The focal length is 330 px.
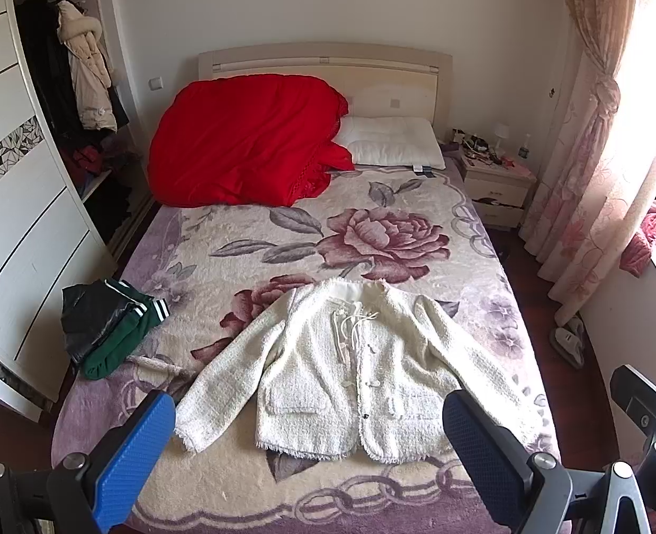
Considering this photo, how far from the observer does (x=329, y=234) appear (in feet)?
3.77

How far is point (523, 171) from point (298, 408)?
176.7 cm

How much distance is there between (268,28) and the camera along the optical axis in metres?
1.38

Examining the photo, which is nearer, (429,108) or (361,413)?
(361,413)

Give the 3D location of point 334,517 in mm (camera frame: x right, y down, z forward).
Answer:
(24, 511, 523)

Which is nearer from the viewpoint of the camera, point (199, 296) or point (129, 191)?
point (199, 296)

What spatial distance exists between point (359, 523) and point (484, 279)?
84.2 centimetres

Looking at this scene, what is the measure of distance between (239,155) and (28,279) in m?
1.07

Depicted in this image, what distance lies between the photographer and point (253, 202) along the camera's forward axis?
126.5cm

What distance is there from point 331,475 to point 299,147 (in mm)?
1174

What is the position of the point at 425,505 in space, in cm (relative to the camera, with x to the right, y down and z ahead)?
(22.0, 49.9, 53.4)

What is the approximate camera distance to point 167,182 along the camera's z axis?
1252mm

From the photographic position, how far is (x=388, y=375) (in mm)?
760

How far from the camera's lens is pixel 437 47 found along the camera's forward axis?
4.527 feet

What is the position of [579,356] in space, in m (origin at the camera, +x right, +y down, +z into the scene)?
(1.251, 0.397, 1.201)

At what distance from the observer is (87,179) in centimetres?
147.0

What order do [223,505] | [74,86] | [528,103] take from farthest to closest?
[528,103]
[74,86]
[223,505]

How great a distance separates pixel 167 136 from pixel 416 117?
1263 millimetres

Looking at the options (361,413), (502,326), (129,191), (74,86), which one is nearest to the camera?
(361,413)

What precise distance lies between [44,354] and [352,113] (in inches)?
76.45

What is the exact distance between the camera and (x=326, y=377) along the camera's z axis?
74.8 cm

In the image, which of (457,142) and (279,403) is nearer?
(279,403)

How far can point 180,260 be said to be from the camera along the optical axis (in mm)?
1059
